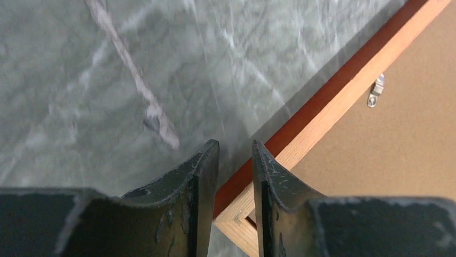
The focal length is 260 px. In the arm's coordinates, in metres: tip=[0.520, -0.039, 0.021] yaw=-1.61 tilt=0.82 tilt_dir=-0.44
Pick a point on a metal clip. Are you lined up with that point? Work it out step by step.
Metal clip: pixel (378, 87)
Spot straight below the gripper: (231, 141)
Offset right in the picture ~ 0.106 m
Offset up in the picture ~ 0.031 m
Picture right, in the arm's axes = (cos(yaw), sin(yaw)) = (cos(-1.61), sin(-1.61)) = (-0.039, -0.999)
Picture up, in the arm's axes = (-sin(yaw), cos(yaw)) = (0.999, -0.039)
Move = offset right * picture right + offset up * picture up = 0.106 * (-0.039, -0.999) + 0.031 * (0.999, -0.039) = (0.027, -0.107) m
Target = tip + move = (0.520, -0.039) + (0.027, -0.107) = (0.547, -0.146) m
Distance to move = sqrt(0.027**2 + (-0.107)**2) = 0.110 m
Lined up (within 0.02 m)? 0.110 >= 0.02, so no
